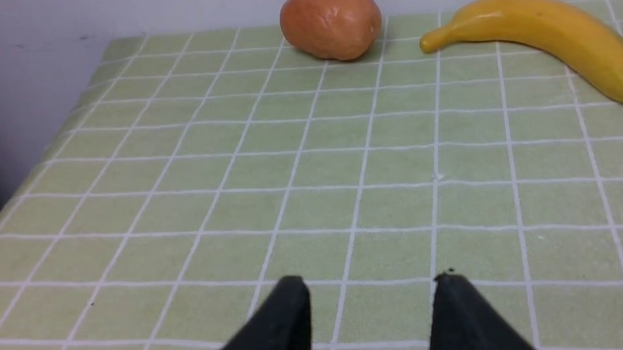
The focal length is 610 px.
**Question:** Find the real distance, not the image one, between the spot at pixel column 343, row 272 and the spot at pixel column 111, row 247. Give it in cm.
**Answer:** approximately 13.0 cm

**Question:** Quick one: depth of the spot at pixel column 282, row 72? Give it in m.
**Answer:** approximately 0.471 m

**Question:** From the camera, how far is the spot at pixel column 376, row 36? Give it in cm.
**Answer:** approximately 45.6 cm

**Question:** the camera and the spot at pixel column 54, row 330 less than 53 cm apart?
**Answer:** yep

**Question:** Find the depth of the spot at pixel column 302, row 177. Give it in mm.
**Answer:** approximately 364 mm

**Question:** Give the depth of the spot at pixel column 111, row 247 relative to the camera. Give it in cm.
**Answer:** approximately 34.0 cm

